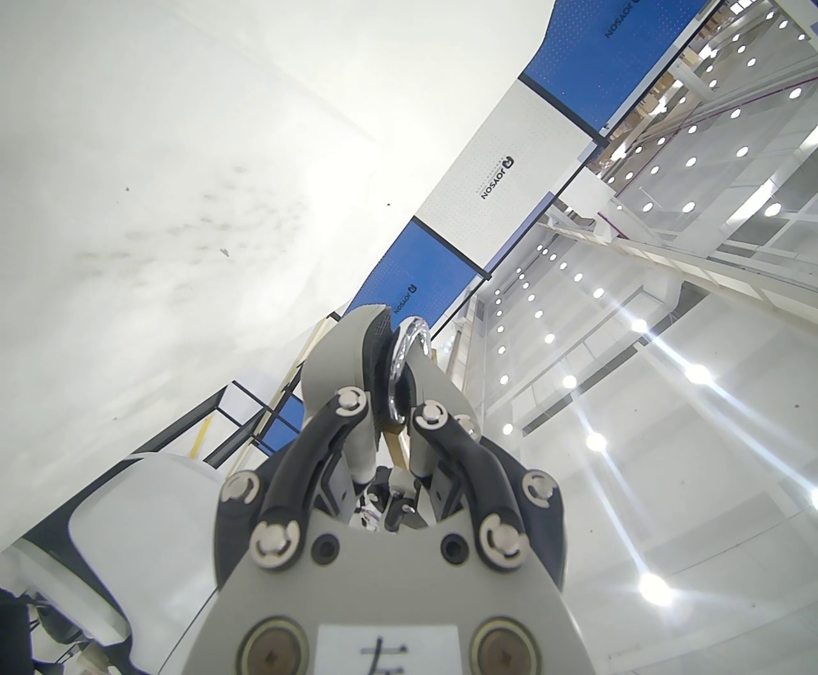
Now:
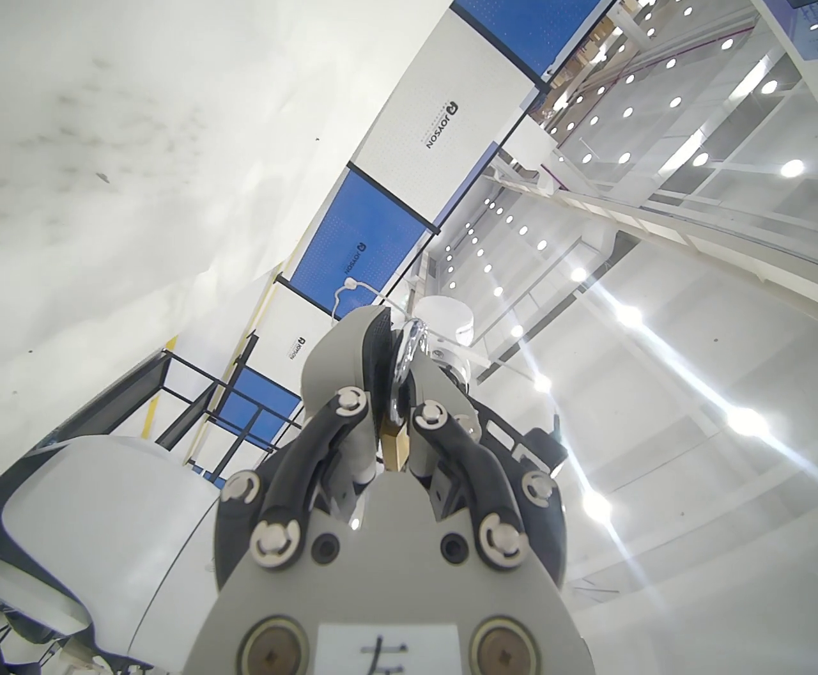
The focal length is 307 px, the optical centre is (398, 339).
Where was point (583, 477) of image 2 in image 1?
[640, 554]
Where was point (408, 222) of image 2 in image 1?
[459, 266]
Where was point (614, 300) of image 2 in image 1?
[678, 355]
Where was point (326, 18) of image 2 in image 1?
[408, 111]
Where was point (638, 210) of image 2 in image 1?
[705, 261]
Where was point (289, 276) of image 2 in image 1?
[341, 312]
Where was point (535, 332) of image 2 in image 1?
[590, 385]
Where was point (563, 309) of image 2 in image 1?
[622, 361]
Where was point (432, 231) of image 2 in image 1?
[483, 276]
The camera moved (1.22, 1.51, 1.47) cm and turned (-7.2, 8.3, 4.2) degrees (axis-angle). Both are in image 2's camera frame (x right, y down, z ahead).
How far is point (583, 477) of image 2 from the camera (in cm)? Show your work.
Match in image 1: (640, 554)
Lens distortion: too large to triangulate
Depth ≈ 450.7 cm
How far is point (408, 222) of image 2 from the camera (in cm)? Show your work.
Match in image 1: (459, 266)
Lens distortion: small
Without the rotation = (459, 266) rotated by (7.2, -8.3, -4.2) degrees = (408, 223)
Disparity in y = 223 - 222 = 1 px, too small to triangulate
Depth ≈ 323.0 cm
